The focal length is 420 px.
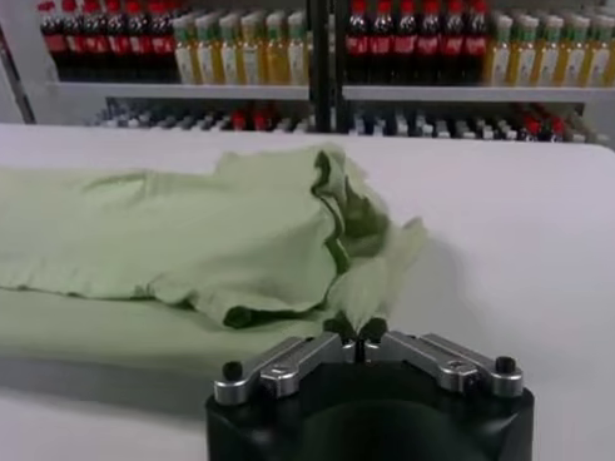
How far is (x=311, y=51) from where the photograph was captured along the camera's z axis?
4.006 feet

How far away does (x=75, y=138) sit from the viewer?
2.283 ft

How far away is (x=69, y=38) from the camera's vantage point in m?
1.408

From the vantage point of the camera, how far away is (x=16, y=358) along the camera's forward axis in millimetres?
294

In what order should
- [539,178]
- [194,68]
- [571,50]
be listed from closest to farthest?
[539,178], [571,50], [194,68]

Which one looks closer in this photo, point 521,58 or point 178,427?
point 178,427

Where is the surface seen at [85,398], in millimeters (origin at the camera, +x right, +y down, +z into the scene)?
(-134, 103, 263)

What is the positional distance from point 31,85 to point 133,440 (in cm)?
157.4

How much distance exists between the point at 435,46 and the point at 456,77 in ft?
0.388

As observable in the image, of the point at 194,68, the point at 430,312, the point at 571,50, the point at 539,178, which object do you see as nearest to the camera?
the point at 430,312

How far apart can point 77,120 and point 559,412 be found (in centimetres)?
182.6

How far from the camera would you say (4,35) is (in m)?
1.345

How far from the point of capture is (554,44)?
116.9 centimetres

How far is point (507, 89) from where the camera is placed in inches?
48.17

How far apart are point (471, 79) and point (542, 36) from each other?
0.228 m

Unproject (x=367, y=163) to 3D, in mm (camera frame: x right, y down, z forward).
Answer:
(83, -91, 563)

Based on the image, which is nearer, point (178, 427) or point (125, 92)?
point (178, 427)

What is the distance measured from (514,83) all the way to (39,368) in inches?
53.85

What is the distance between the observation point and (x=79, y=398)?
264 millimetres

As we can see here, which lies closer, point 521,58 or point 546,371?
point 546,371

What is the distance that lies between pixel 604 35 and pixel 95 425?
1.495 m

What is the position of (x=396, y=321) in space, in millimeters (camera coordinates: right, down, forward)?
(66, 67, 303)

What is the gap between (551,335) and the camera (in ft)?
0.916
